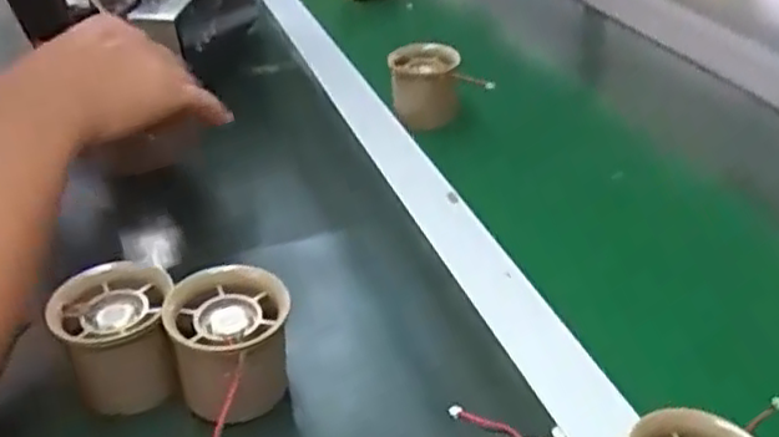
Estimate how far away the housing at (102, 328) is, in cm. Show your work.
Edges: (112, 261), (112, 415)
Physical span ≈ 7.4 cm
Span in pixels = 415 − 261 = 154 px
Focal length ≈ 810 px
Distance = focal length × physical span / span in pixels = 810 × 7.4 / 154 = 38.9 cm
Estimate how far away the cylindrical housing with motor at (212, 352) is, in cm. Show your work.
Edges: (226, 265), (226, 423)
Physical span ≈ 7.5 cm
Span in pixels = 423 − 265 = 158 px
Distance = focal length × physical span / span in pixels = 810 × 7.5 / 158 = 38.4 cm
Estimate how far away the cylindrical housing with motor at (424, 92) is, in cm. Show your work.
Edges: (423, 42), (423, 131)
Physical span ≈ 7.1 cm
Span in pixels = 131 − 42 = 89 px
Distance = focal length × physical span / span in pixels = 810 × 7.1 / 89 = 64.6 cm
